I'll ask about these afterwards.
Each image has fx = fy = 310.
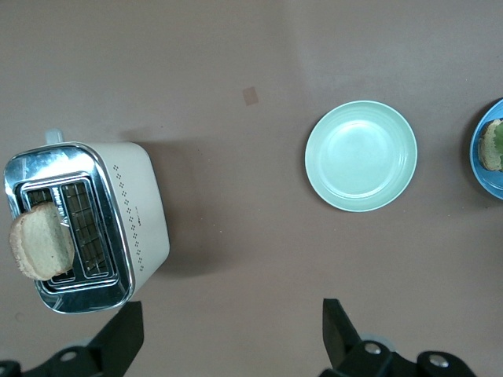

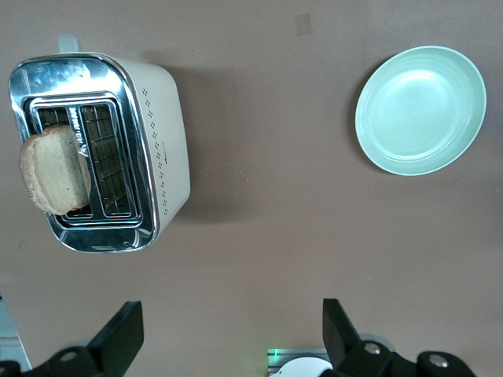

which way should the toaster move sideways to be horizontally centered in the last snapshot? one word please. right
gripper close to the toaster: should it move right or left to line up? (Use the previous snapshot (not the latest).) left
